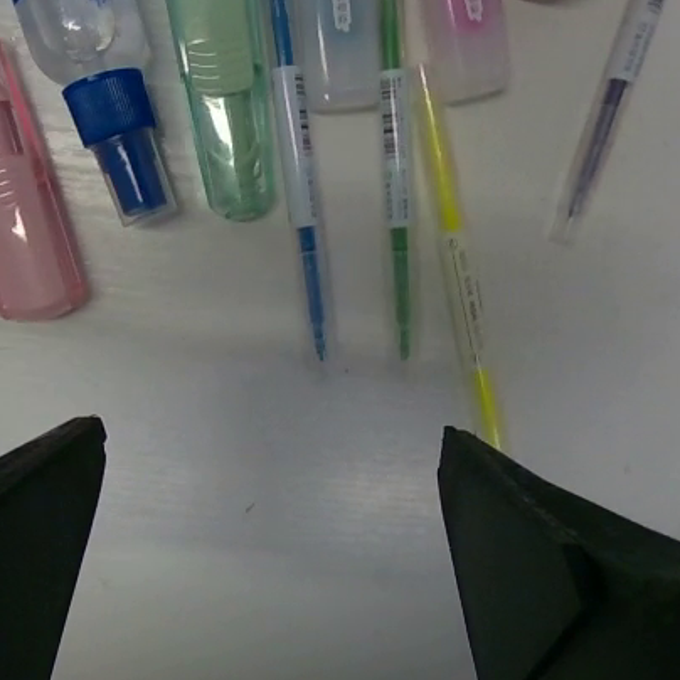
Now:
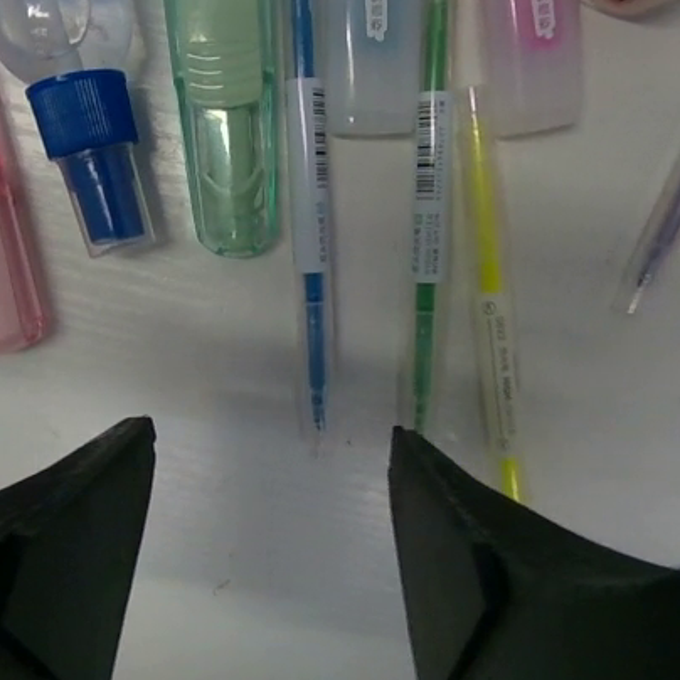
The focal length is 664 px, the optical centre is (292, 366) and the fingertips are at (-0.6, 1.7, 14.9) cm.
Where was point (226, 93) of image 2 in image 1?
[223, 82]
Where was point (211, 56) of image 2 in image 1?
[209, 52]
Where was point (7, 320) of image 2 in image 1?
[53, 289]
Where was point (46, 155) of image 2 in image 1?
[80, 144]
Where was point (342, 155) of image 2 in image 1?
[321, 128]
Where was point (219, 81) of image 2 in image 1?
[217, 73]
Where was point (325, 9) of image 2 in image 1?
[298, 8]
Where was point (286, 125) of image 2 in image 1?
[274, 106]
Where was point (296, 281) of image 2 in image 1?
[293, 235]
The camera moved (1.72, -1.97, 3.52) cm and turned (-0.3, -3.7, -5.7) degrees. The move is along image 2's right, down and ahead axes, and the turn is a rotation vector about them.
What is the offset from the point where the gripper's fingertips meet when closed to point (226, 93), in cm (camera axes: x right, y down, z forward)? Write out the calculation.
Same point in image 1: (223, 82)
Lens distortion: small
Without the rotation = (223, 82) rotated by (0.3, 3.7, 5.7) degrees = (295, 75)
Shift in x = 295 - 226 = 69 px
Pixels from centre = 295 - 292 = 3 px
Depth = (focal length * move right - pixels from centre * move ahead) / shift = (664 * 1.72 - 3 * 3.52) / 69 = (1142.08 - 10.56) / 69 = 1131.52 / 69 = 16.4 cm
Right of the camera = (x - centre x) * depth / focal length = (226 - 292) * 16.4 / 664 = -1.6 cm
Down from the camera = (y - centre y) * depth / focal length = (93 - 366) * 16.4 / 664 = -6.7 cm
From the fingertips = (right, down, depth) - fingertips = (-1.6, -6.7, 16.4) - (-0.6, 1.7, 14.9) = (-1.0, -8.4, 1.5) cm
Between the fingers? no
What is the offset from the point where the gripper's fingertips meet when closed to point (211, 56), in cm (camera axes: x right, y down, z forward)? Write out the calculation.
Same point in image 1: (209, 52)
Lens distortion: small
Without the rotation = (209, 52) rotated by (0.3, 3.7, 5.7) degrees = (284, 45)
Shift in x = 284 - 211 = 73 px
Pixels from centre = 284 - 292 = -8 px
Depth = (focal length * move right - pixels from centre * move ahead) / shift = (664 * 1.72 - (-8) * 3.52) / 73 = (1142.08 - (-28.16)) / 73 = 1170.24 / 73 = 16.0 cm
Right of the camera = (x - centre x) * depth / focal length = (211 - 292) * 16.0 / 664 = -2.0 cm
Down from the camera = (y - centre y) * depth / focal length = (56 - 366) * 16.0 / 664 = -7.5 cm
From the fingertips = (right, down, depth) - fingertips = (-2.0, -7.5, 16.0) - (-0.6, 1.7, 14.9) = (-1.4, -9.2, 1.1) cm
Between the fingers? no
